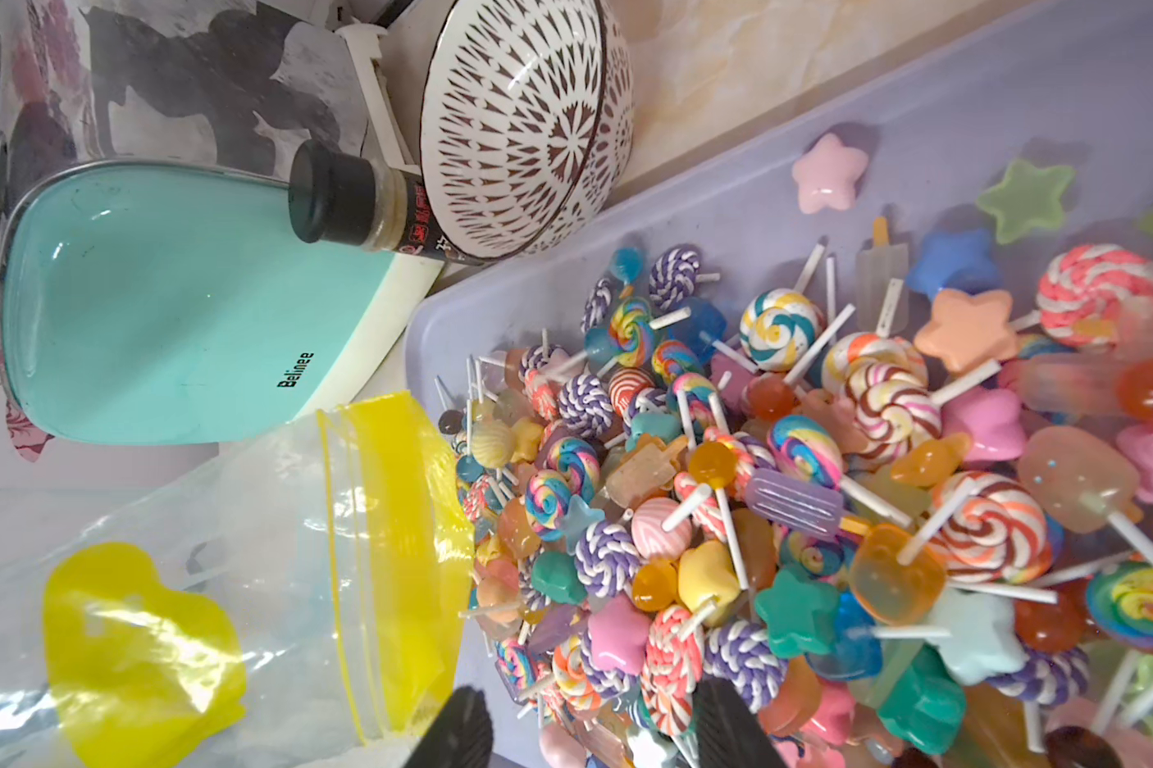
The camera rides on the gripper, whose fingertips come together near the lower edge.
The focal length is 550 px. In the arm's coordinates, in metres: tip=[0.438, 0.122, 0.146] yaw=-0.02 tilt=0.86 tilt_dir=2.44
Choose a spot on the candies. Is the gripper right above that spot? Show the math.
Candies: at (845, 524)
Going straight down, the gripper lands at: (799, 600)
Offset right in the image ≈ 0.009 m
Offset up in the image ≈ 0.020 m
Image right, in the arm's axes = (cos(yaw), sin(yaw)) = (cos(-0.02), sin(-0.02)) = (1.000, -0.020)
Image up, in the arm's axes = (-sin(yaw), cos(yaw)) = (0.020, 1.000)
Move = offset right × image right + offset up × image up = 0.009 × (1.000, -0.020) + 0.020 × (0.020, 1.000) = (0.009, 0.020) m
Target = tip + move = (0.438, 0.122) + (0.009, 0.020) = (0.447, 0.142) m
Distance to move = √(0.009² + 0.020²) = 0.022 m
Lined up (within 0.02 m)? 0.022 ≥ 0.02, so no
